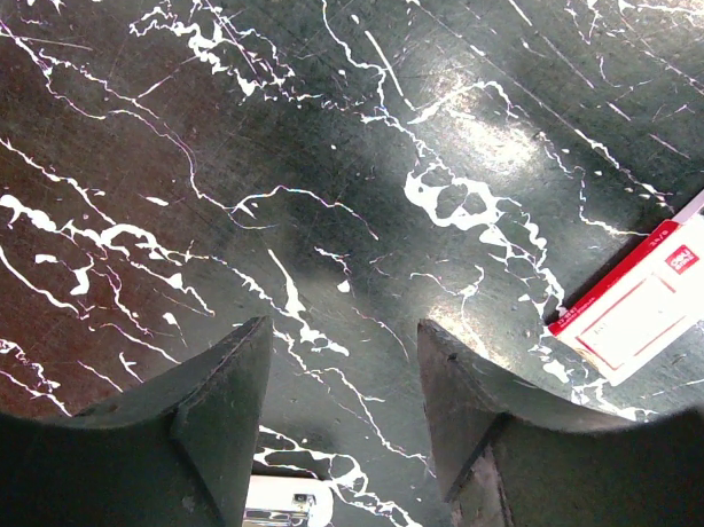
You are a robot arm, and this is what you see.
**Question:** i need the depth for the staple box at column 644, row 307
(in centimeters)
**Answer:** 19.2 centimeters

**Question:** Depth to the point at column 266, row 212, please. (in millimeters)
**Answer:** 204 millimeters

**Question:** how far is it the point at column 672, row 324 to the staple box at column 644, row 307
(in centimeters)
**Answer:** 1.5 centimeters

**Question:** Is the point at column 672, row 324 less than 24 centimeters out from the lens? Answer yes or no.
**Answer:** yes

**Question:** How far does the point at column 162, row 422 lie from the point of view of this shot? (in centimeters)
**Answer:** 6.6 centimeters

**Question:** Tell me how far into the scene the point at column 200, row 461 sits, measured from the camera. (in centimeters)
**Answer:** 8.1 centimeters

